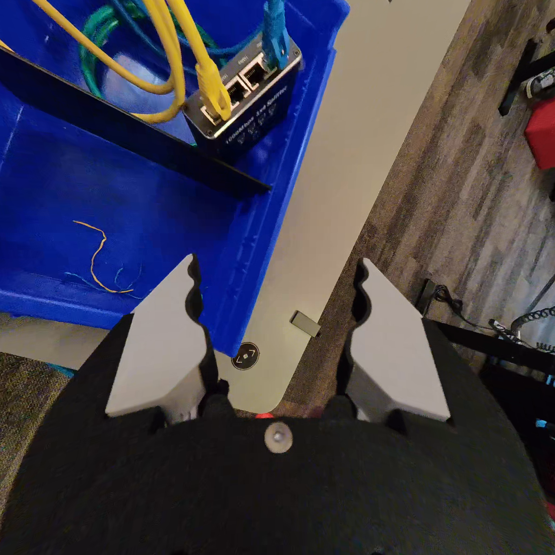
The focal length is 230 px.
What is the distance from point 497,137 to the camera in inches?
62.43

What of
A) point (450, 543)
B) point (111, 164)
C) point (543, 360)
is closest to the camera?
point (450, 543)

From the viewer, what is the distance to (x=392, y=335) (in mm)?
79

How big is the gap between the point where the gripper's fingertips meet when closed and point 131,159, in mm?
176

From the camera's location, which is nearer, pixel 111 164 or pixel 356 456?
pixel 356 456

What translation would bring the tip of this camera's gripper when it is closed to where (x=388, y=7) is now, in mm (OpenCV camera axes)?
(149, -347, 159)

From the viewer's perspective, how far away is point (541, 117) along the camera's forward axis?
163.9 centimetres

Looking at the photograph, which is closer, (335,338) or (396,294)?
(396,294)

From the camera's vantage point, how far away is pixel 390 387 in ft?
0.209

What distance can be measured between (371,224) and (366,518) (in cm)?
131.9

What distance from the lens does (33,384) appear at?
0.760m

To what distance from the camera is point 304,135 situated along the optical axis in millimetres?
174

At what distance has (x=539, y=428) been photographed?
1.615m

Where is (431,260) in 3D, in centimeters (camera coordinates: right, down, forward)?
(96.0, -10.5, 145.2)

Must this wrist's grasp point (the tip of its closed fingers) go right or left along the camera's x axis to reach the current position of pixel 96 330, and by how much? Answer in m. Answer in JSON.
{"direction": "left", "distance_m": 0.172}

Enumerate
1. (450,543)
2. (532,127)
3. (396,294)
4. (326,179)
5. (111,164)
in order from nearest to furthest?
(450,543), (396,294), (111,164), (326,179), (532,127)

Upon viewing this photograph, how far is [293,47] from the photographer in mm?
150

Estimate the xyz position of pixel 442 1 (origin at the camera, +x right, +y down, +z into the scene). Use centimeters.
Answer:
(24.6, -41.2, 34.7)

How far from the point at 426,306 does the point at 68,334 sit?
165.6 centimetres

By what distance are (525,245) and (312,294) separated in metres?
2.562

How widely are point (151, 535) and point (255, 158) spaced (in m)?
0.276

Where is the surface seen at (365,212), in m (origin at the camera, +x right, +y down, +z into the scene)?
(0.125, -0.093, 0.332)

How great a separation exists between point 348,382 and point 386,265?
1365 millimetres

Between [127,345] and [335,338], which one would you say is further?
[335,338]

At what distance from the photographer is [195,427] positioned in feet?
0.167

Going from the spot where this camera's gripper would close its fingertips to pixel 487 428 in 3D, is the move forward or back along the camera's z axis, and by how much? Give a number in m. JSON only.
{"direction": "back", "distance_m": 0.097}

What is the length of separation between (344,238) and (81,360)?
32.5 centimetres
